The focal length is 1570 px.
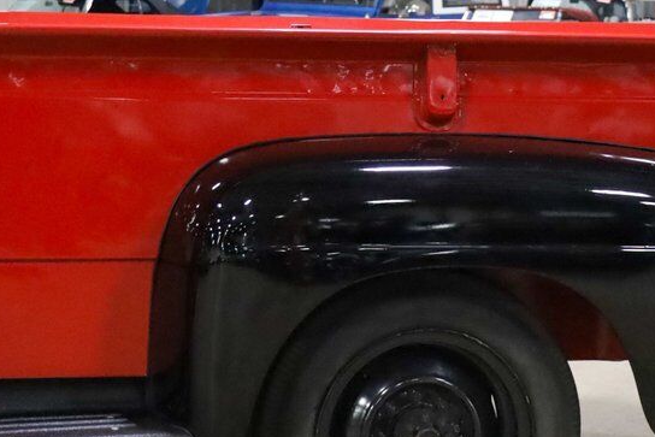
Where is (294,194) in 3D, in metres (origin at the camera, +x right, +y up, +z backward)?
(-0.07, 0.05, -3.13)

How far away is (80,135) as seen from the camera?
3214 mm

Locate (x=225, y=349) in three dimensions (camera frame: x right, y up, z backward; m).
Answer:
(-0.20, -0.26, -3.16)

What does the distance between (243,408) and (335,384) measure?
211mm

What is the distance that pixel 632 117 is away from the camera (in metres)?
3.45

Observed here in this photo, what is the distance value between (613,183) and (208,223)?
85cm

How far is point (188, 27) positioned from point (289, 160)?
345mm

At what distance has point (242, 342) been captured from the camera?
10.4ft

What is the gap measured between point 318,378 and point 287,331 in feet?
0.46

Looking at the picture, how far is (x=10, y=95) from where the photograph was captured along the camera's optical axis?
3164 mm

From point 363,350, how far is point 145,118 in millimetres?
661

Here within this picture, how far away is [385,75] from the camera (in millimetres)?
3340

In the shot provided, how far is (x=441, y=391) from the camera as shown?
3405 millimetres

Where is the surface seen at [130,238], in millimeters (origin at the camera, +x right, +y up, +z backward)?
(-412, -43, -3280)

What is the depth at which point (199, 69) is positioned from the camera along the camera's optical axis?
128 inches

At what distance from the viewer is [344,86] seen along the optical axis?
3.33 meters

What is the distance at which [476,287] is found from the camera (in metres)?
3.31

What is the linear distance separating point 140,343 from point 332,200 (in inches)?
21.5
